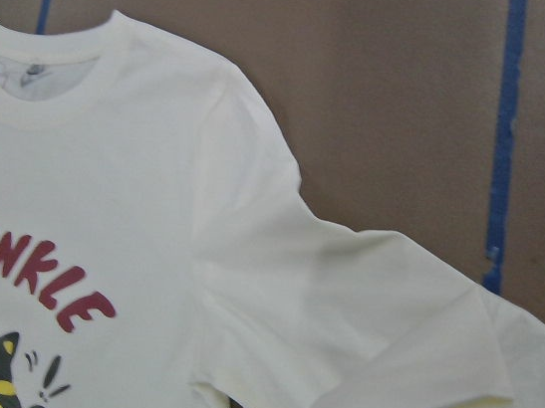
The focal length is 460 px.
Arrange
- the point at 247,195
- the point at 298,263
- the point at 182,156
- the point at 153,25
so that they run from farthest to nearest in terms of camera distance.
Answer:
1. the point at 153,25
2. the point at 182,156
3. the point at 247,195
4. the point at 298,263

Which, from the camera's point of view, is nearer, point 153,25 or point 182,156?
point 182,156

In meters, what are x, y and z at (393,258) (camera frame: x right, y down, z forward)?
(0.075, 0.034, 0.288)

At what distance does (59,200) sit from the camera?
0.39 meters

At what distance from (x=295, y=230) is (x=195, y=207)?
3.21 inches

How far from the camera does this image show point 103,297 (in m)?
0.36

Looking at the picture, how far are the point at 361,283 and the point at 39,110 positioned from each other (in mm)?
324

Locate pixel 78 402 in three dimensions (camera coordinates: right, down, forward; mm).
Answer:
(-147, 150, 350)

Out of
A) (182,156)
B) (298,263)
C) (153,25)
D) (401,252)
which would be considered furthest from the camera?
(153,25)

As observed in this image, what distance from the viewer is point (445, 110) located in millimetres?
294

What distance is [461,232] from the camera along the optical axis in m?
0.28

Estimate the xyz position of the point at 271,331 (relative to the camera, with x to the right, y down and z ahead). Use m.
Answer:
(-0.001, 0.085, 0.308)

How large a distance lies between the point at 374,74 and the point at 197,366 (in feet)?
0.78

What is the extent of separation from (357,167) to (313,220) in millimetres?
47

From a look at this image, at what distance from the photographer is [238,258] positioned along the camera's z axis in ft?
1.07

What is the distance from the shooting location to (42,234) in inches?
15.28

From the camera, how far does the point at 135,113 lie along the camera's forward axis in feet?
1.25

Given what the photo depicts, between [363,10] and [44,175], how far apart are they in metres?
0.30

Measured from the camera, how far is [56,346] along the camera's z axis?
364mm

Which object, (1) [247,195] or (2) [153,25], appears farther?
(2) [153,25]

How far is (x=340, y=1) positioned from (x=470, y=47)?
3.86 inches

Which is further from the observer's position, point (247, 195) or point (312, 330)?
point (247, 195)

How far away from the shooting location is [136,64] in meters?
0.39
